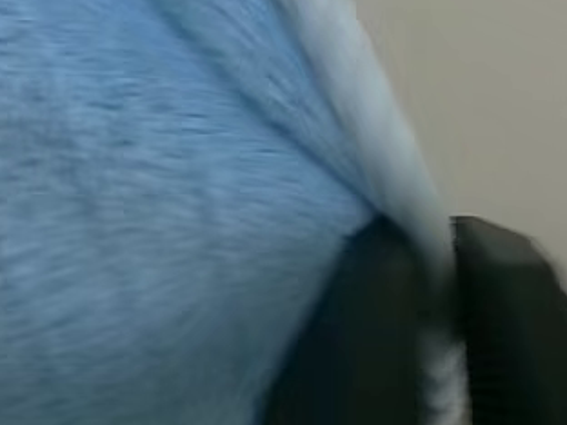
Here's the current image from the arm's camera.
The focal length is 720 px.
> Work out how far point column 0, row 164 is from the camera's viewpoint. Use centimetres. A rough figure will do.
8
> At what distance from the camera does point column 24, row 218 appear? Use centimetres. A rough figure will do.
8
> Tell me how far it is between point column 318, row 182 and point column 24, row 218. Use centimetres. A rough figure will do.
3
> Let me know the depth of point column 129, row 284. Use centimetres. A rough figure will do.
8
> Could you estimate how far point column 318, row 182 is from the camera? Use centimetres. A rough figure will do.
9
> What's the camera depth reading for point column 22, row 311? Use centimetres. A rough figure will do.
8
